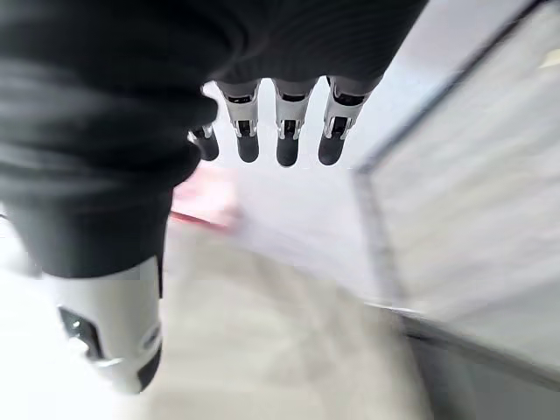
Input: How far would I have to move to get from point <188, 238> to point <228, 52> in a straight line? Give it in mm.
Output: 175 millimeters
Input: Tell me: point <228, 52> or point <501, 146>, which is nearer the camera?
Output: point <228, 52>
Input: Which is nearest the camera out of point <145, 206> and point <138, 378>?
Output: point <145, 206>
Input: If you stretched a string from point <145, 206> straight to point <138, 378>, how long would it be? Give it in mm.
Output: 58 millimeters
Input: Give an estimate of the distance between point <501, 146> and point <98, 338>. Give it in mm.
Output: 1089 millimeters
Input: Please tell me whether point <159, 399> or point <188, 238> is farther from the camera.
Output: point <188, 238>
